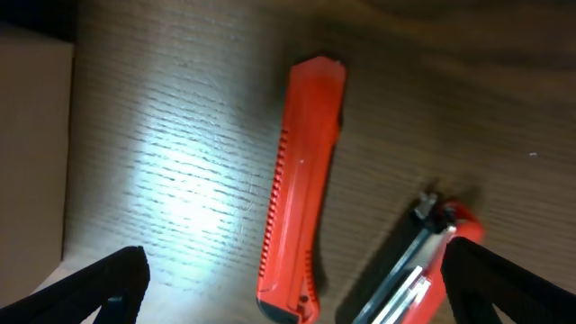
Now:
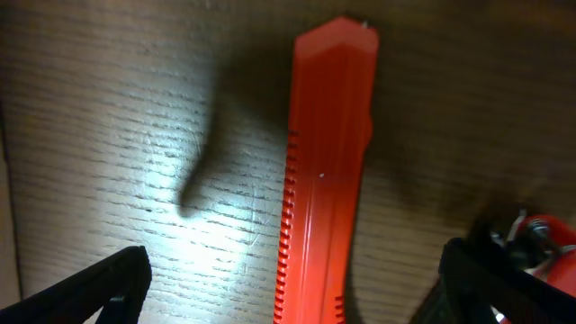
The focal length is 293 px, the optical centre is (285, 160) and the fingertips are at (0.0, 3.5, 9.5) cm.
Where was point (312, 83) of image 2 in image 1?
[299, 98]
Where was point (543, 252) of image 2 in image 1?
[445, 223]
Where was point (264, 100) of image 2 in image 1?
[265, 105]
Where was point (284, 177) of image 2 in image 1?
[276, 161]
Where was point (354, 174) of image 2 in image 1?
[324, 163]
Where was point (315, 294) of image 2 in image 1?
[291, 248]
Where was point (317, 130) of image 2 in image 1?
[301, 130]
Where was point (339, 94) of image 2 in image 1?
[317, 107]
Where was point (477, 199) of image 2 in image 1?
[409, 187]
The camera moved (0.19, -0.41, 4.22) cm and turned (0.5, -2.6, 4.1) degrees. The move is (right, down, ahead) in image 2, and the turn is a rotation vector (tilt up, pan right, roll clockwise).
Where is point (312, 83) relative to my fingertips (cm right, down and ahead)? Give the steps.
Match in image 1: (299, 98)
Lens distortion: small, but the shift is too small to rely on once the turn is undone
Estimated depth: about 8.7 cm
Right of the camera = (x - centre x) * depth / focal length = (312 - 285) * 8.7 / 293 = 0.8 cm
Down from the camera = (y - centre y) * depth / focal length = (83 - 160) * 8.7 / 293 = -2.3 cm
Offset = (right, down, depth) - fingertips = (0.8, -2.3, 8.7) - (0.0, 3.5, 9.5) = (0.8, -5.8, -0.8) cm
Would the fingertips close on that exact spot? no
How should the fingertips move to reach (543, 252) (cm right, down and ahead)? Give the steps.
Match in image 1: (445, 223)
Lens distortion: small
With the camera's turn undone = (445, 223) rotated by (-0.5, 2.6, -4.1) degrees = (467, 215)
Parallax in x = 467 - 543 = -76 px
Pixels from centre = 467 - 285 = 182 px
Depth = (focal length * move right - pixels from centre * move ahead) / parallax = (293 * 0.19 - 182 * 4.22) / (-76) = (55.67 - 768.04) / (-76) = -712.37 / (-76) = 9.4 cm
Right of the camera = (x - centre x) * depth / focal length = (543 - 285) * 9.4 / 293 = 8.3 cm
Down from the camera = (y - centre y) * depth / focal length = (252 - 160) * 9.4 / 293 = 3.0 cm
Offset = (right, down, depth) - fingertips = (8.3, 3.0, 9.4) - (0.0, 3.5, 9.5) = (8.3, -0.5, -0.1) cm
Would the fingertips close on that exact spot? no
